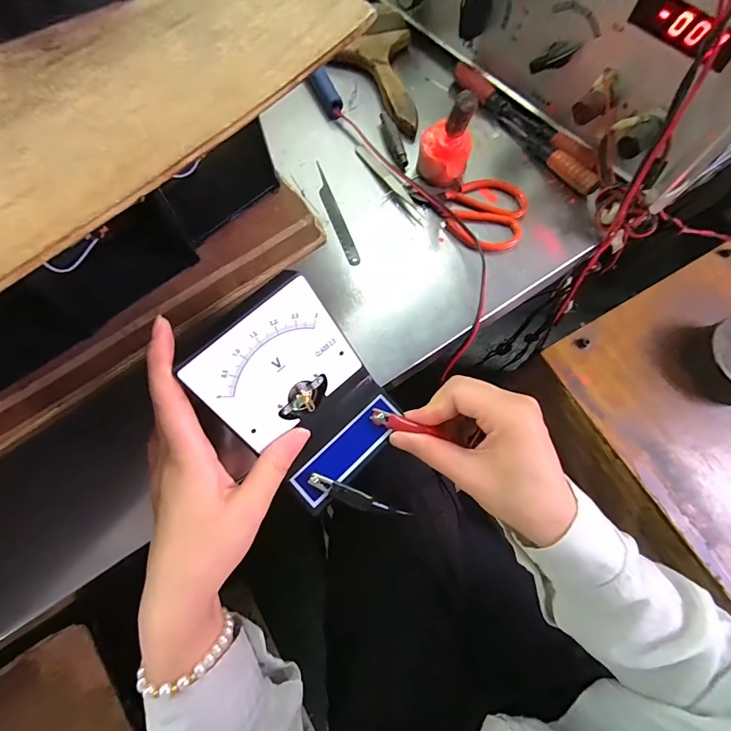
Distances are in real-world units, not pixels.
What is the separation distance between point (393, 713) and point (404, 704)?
14mm

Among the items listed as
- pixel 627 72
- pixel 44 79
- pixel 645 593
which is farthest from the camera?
pixel 627 72

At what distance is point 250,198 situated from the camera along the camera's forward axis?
1.165 ft

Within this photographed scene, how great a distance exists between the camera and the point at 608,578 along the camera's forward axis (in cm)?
23.9

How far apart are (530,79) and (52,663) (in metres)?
0.75

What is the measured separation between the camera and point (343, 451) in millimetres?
275

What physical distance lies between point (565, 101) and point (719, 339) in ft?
0.98

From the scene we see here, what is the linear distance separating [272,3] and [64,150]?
15.1 centimetres

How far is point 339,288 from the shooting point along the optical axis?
334mm

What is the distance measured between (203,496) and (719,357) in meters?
0.52

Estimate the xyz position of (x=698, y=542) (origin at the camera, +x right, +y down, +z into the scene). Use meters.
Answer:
(0.326, 0.174, 0.379)

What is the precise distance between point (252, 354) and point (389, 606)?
0.34m

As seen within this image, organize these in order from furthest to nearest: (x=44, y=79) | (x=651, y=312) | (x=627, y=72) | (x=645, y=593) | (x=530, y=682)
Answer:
(x=651, y=312)
(x=530, y=682)
(x=627, y=72)
(x=645, y=593)
(x=44, y=79)

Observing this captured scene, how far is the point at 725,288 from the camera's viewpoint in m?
0.48

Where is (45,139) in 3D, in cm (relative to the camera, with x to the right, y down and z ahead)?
(-16.2, -11.4, 19.6)

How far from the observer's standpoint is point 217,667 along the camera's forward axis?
22.3 cm

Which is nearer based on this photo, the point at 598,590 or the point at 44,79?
the point at 44,79

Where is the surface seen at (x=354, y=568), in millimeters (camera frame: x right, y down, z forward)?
(-12, 229, 437)

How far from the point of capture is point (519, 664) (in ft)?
1.27

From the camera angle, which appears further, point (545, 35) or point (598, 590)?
point (545, 35)

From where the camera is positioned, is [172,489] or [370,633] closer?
[172,489]

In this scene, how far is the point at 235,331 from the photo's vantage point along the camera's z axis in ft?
0.74

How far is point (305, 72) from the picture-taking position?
0.22m
